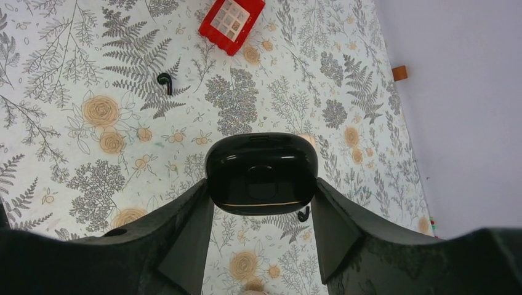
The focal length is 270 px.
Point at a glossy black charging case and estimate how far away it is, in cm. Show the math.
Pixel: (261, 164)
Edge pixels: (207, 176), (317, 171)
Size in pixels = √((317 - 207)² + (176 - 171)²) = 110 px
Actual size ≈ 5.1 cm
Distance = focal length · actual size / size in pixels = 270 · 5.1 / 110 = 12.5 cm
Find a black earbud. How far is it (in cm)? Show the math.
Pixel: (164, 78)
Edge pixels: (160, 74), (172, 89)
Size in pixels = √((172 - 160)² + (89 - 74)²) = 19 px
Actual size ≈ 2.5 cm
Distance = focal length · actual size / size in pixels = 270 · 2.5 / 19 = 35.5 cm
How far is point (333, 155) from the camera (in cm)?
50.4
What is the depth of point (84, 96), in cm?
32.4
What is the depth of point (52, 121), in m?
0.307
